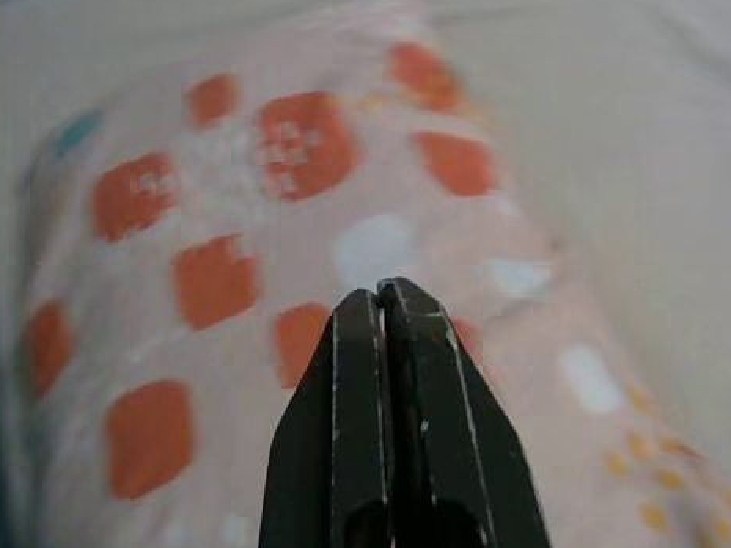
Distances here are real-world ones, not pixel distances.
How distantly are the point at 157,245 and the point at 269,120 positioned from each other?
117 mm

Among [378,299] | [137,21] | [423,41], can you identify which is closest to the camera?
[378,299]

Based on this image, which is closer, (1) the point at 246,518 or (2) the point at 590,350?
(1) the point at 246,518

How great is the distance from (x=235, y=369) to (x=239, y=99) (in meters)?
0.21

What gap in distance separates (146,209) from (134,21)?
0.46 meters

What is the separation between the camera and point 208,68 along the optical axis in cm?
48.8

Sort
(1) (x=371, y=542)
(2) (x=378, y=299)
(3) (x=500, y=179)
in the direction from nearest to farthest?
(1) (x=371, y=542), (2) (x=378, y=299), (3) (x=500, y=179)

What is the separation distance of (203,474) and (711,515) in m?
0.25

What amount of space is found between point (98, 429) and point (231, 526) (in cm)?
10.3

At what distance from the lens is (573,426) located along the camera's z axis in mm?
337

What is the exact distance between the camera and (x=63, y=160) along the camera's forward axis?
483mm

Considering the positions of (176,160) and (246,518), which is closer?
(246,518)

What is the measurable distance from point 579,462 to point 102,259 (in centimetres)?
30.2

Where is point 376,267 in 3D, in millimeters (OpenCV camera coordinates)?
(6, -4, 368)

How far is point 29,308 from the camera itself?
0.42m

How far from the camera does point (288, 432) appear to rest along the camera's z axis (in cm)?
8.0

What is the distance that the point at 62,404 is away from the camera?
1.261ft

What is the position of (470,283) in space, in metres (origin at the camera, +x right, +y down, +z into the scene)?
(0.058, 0.005, 0.364)

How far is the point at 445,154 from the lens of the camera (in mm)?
422

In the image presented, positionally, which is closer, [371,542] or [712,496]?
[371,542]

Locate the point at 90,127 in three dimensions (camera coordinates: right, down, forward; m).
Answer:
(-0.217, -0.115, 0.494)

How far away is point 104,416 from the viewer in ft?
1.20

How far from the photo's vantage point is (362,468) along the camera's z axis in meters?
0.07
